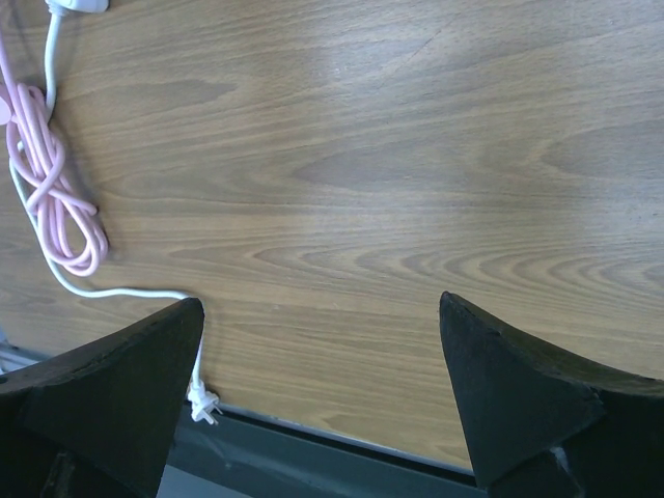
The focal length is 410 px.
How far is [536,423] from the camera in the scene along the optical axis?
7.6 centimetres

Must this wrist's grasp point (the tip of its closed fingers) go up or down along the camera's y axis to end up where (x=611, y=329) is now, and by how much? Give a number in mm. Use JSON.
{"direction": "down", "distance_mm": 27}

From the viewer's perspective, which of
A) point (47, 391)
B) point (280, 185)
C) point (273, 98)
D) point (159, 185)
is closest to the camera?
point (47, 391)

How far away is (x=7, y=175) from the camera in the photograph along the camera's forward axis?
441mm

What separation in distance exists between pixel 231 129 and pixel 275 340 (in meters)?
0.185

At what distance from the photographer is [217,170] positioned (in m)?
0.317

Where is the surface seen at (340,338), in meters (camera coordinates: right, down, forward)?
(0.006, 0.070, 0.334)

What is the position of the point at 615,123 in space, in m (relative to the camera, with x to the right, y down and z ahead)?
(0.139, -0.063, 0.200)

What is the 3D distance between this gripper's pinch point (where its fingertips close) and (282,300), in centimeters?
19.9

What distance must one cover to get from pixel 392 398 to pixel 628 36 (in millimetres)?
281

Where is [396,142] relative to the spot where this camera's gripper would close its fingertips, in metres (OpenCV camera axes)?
(0.044, -0.086, 0.101)

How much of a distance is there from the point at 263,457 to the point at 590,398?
17.95 inches

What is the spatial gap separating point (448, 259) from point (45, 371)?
0.228 m

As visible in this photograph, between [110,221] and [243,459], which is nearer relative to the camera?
[110,221]

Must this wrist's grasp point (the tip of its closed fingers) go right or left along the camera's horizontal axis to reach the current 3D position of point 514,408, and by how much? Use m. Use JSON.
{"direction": "right", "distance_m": 0.044}

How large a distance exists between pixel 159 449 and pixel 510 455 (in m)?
0.091

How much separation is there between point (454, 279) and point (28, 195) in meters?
0.438

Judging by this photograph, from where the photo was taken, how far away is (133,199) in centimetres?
37.2

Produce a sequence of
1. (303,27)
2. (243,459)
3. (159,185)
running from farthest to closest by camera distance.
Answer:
(243,459)
(159,185)
(303,27)

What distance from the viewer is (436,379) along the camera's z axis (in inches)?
12.20

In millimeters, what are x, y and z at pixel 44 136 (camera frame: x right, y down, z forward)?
(-251, -100, 350)

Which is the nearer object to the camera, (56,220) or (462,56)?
(462,56)

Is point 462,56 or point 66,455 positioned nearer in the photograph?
point 66,455

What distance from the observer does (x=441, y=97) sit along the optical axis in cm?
22.9

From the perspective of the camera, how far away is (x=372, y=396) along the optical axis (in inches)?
13.62

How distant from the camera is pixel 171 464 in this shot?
0.550 m

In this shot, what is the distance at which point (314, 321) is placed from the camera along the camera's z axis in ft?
1.109
